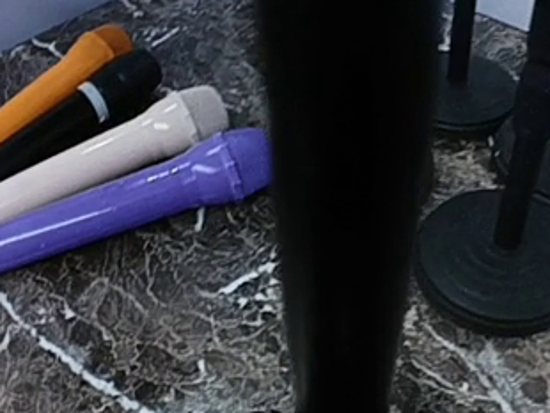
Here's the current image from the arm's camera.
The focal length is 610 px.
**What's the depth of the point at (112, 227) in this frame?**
roughly 38.8 cm

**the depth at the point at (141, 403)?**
roughly 31.6 cm

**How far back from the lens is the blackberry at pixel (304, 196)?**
I don't see any blackberry in this image.

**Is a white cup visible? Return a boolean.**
false

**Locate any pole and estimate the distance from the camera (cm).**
(345, 57), 3.5 cm

